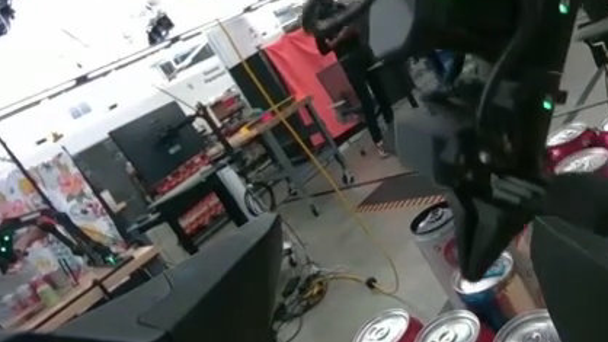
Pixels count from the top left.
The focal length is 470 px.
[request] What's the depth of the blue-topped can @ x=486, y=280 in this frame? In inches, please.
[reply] Roughly 14.0 inches from the viewpoint.
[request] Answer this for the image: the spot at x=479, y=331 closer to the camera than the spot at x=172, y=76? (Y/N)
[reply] Y.
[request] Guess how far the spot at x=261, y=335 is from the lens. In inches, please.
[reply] Maybe 3.7 inches.
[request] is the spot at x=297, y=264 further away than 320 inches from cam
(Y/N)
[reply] N.
